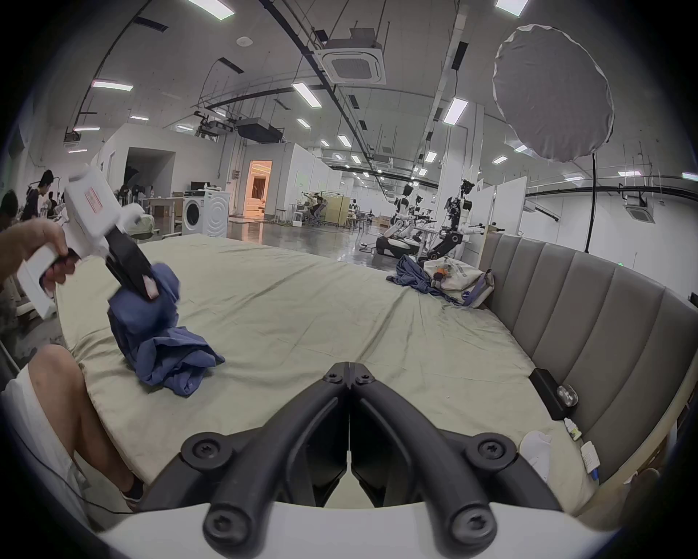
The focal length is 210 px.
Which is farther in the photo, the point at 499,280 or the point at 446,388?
the point at 499,280

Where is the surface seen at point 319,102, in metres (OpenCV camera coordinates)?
(-0.737, -4.358, 3.821)

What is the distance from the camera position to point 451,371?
0.395 meters

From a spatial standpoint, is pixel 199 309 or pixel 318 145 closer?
pixel 199 309

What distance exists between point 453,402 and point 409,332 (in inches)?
9.55

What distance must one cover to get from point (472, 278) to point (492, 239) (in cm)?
26.4

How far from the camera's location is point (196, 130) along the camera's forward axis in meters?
4.774

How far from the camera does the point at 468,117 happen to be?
4353 millimetres

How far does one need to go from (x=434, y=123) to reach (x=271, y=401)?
7792 mm

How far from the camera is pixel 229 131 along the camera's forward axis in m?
5.635

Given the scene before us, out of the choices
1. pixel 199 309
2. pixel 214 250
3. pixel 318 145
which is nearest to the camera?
pixel 199 309

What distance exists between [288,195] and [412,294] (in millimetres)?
7268

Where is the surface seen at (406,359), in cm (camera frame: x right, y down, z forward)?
(12.7, 17.4, 42.4)

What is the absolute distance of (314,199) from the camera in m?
7.303

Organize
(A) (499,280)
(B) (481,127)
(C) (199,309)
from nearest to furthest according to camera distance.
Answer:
(C) (199,309) → (A) (499,280) → (B) (481,127)

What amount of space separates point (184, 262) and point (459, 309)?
1.163m

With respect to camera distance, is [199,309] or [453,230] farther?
[453,230]

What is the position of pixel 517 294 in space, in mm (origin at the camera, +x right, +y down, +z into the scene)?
(620, 53, 594)

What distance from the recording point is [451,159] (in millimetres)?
5043

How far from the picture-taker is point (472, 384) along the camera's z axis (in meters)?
0.355

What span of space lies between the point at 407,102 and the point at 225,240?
7102mm

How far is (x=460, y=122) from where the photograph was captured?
4526 millimetres

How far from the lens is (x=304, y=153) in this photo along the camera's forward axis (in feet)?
22.919
